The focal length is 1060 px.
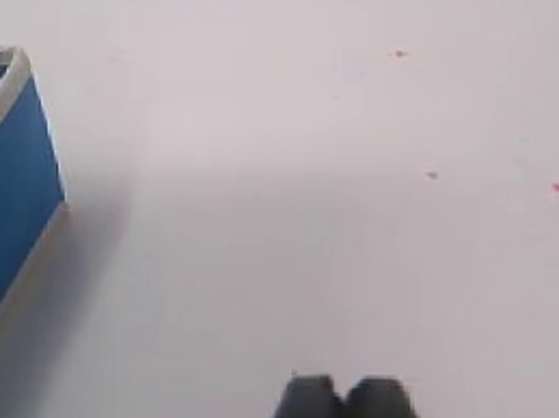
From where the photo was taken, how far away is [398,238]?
48.3 cm

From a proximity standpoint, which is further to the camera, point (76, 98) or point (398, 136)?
point (76, 98)

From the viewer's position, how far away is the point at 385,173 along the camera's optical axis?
0.527 m

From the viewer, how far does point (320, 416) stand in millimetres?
104

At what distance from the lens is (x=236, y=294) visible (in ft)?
1.522

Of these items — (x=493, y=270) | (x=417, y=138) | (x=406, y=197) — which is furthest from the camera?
(x=417, y=138)

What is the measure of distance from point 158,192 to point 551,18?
0.274 m

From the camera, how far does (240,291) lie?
46.5 centimetres

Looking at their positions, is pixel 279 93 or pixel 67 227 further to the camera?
pixel 279 93

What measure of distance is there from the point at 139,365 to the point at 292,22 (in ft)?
1.008

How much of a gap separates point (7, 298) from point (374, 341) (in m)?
0.161

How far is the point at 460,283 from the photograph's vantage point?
45.5 cm

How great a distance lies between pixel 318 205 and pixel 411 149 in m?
0.065

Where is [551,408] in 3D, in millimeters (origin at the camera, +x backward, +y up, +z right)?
(-394, -74, 101)

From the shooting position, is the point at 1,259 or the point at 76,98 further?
the point at 76,98

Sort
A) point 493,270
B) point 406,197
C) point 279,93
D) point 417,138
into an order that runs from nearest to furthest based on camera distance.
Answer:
1. point 493,270
2. point 406,197
3. point 417,138
4. point 279,93

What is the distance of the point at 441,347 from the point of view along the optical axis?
16.69 inches

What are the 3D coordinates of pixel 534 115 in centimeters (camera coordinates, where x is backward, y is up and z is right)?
(-55.5, 5.0, 13.5)

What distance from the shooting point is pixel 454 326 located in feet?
1.422

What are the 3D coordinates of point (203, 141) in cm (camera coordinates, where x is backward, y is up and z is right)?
(-57.0, 3.7, -4.0)

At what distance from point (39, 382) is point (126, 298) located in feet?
0.181

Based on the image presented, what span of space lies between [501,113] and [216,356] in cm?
22.1

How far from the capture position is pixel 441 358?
16.52 inches
